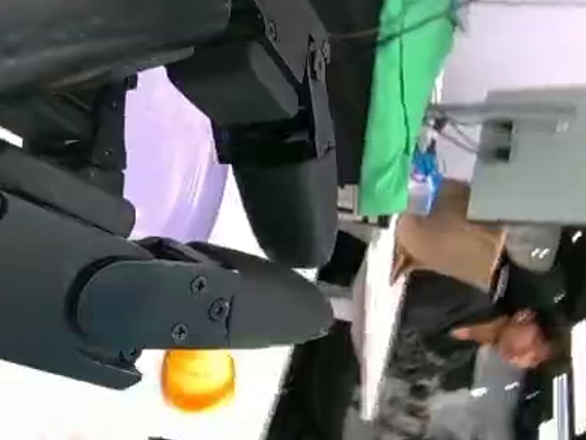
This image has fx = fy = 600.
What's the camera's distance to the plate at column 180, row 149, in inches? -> Its depth is about 17.6 in.
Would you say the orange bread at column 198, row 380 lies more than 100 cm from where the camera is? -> no
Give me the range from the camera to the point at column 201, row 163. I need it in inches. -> 18.3 in or so.
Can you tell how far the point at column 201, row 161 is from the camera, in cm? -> I'd estimate 46.5 cm.
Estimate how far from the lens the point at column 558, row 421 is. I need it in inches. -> That's 196.0 in.
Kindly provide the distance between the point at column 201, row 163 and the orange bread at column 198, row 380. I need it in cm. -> Estimated: 17.2 cm.
